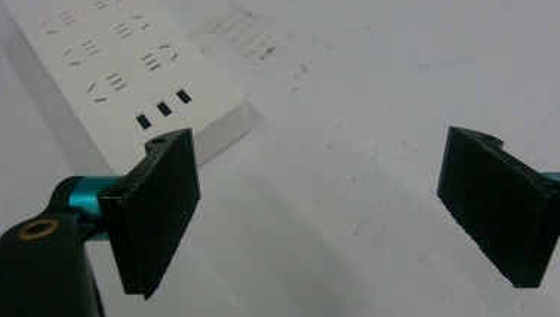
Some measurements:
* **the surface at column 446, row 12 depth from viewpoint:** 10 in
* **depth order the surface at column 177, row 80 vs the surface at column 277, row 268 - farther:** the surface at column 177, row 80
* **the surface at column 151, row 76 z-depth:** 8 in
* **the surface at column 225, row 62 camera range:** 10 in
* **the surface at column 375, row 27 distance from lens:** 10 in
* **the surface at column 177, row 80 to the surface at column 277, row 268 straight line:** 5 in
